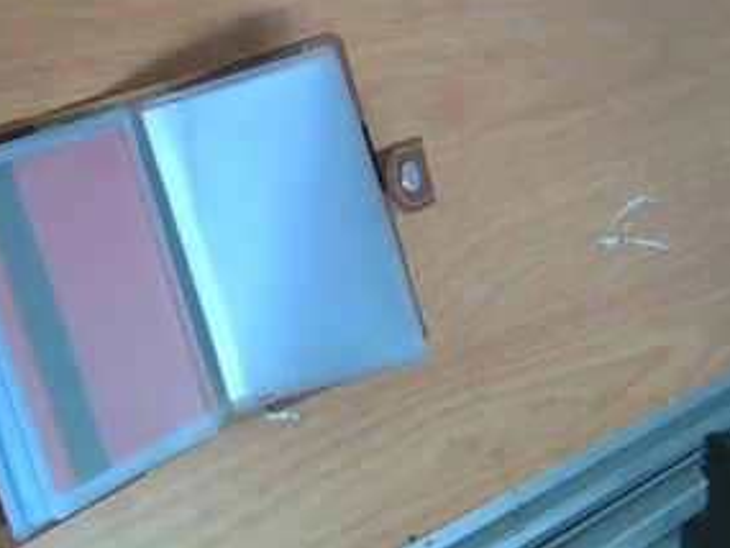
camera depth of the spot at 398,426: 35 centimeters
distance camera to the spot at 628,111: 45 centimeters
the spot at 252,316 minus the spot at 24,400 depth: 4 centimeters
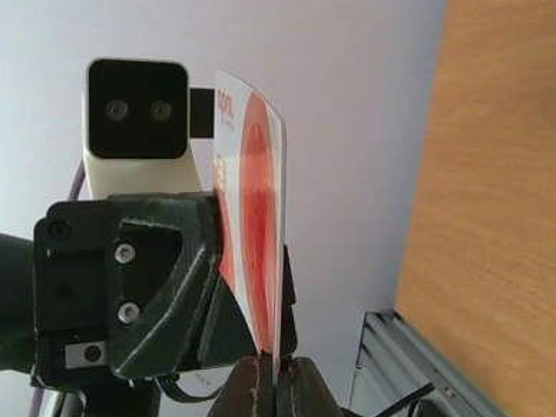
camera depth of the spot at 62,227: 21 centimeters
distance camera to the spot at 401,73: 70 centimeters
the spot at 390,172 minus the spot at 164,145 depth: 49 centimeters
